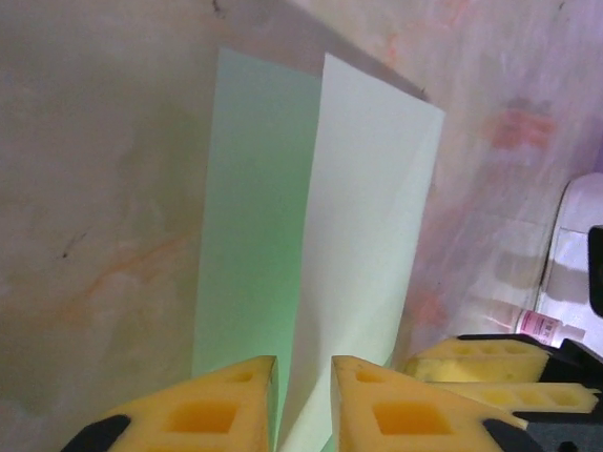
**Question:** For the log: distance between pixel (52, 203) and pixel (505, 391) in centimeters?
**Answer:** Around 16.1 cm

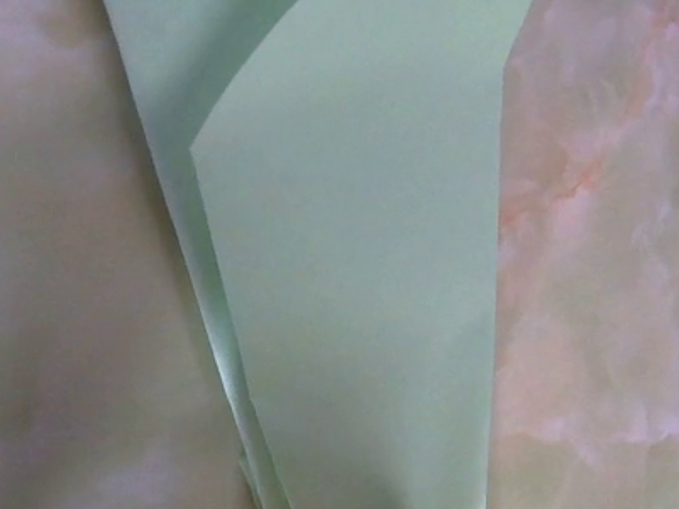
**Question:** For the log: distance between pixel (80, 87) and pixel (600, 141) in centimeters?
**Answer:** Around 8.7 cm

